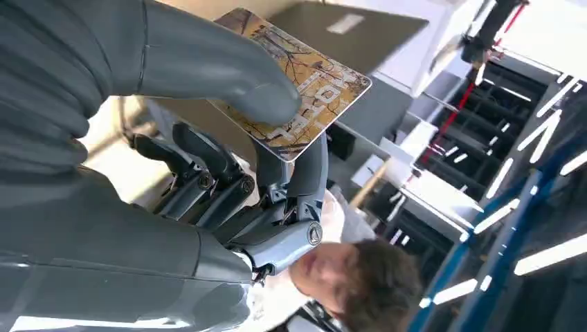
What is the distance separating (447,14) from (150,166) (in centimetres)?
58.8

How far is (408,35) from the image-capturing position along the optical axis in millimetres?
398

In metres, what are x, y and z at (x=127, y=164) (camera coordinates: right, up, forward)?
(-0.281, 0.006, 0.503)

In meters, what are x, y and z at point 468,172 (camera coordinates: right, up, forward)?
(2.951, -0.073, 5.040)

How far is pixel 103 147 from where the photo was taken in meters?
0.45

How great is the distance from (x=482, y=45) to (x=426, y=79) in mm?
156

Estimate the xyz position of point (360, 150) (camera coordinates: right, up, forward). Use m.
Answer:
(0.662, 0.178, 2.996)

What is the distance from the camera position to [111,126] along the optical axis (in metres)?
0.44

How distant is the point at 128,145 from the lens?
48.2cm

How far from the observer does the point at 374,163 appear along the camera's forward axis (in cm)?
271.2

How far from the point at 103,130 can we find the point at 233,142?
0.25 meters

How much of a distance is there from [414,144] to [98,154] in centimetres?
460.9

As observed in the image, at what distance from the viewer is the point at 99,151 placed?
0.45 metres

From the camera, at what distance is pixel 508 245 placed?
3358 millimetres

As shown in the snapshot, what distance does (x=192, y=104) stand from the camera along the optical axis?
1.217 feet

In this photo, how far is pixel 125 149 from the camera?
48.1cm
